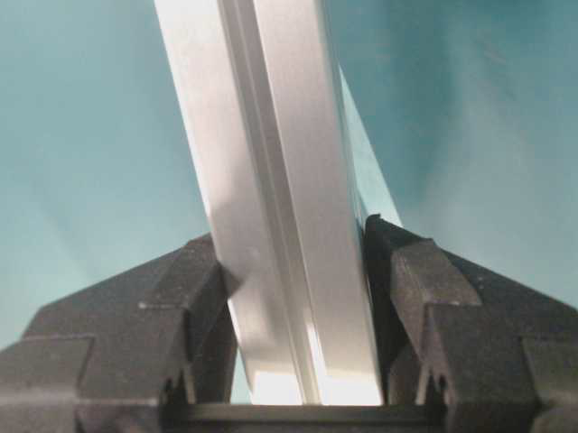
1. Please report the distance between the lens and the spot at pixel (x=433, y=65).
23.3 cm, roughly.
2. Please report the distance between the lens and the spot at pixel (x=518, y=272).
26.2 cm, roughly.
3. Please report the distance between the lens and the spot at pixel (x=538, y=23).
21.9 cm, roughly.
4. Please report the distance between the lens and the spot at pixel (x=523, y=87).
22.9 cm, roughly.
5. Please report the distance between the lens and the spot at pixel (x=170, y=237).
28.5 cm, roughly.
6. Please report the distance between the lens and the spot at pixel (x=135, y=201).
28.1 cm, roughly.
